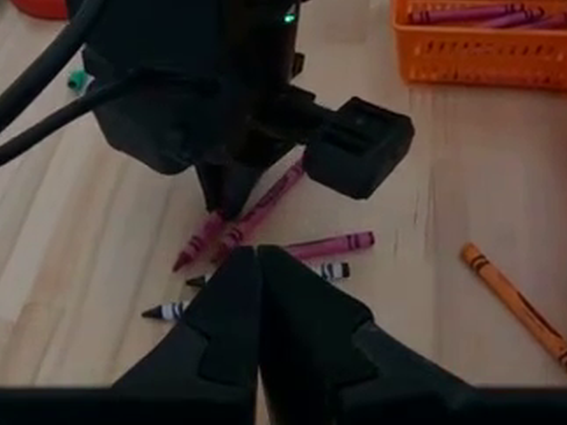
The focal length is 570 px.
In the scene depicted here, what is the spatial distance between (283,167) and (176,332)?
12.07 inches

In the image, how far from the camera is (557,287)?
32.3 centimetres

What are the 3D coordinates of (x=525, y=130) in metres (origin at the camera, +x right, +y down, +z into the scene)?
(0.152, -0.053, 0.379)

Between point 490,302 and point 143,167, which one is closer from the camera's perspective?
point 490,302

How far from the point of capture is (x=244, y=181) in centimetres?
32.0

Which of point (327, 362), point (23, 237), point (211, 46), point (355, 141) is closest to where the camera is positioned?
point (327, 362)

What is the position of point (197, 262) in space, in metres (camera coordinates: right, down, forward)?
(-0.052, 0.029, 0.338)

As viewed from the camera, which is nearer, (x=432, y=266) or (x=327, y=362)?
(x=327, y=362)

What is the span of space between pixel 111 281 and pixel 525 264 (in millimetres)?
235

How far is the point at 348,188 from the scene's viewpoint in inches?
10.19

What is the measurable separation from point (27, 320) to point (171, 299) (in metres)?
0.09

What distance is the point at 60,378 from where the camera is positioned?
0.30 meters

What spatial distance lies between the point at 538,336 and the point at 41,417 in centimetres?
31.1

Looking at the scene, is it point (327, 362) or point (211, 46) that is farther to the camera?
point (211, 46)

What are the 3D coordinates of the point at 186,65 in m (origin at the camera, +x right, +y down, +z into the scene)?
(-0.032, -0.048, 0.180)

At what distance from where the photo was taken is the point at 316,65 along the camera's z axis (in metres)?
0.42

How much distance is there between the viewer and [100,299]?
12.89 inches

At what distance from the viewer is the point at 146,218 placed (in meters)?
0.36

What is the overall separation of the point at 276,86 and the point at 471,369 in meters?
0.17

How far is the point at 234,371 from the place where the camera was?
0.201ft

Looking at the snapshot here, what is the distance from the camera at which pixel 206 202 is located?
359 mm

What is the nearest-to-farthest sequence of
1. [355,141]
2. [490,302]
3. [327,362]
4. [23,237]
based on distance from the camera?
[327,362] → [355,141] → [490,302] → [23,237]

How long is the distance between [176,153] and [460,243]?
18.5 cm
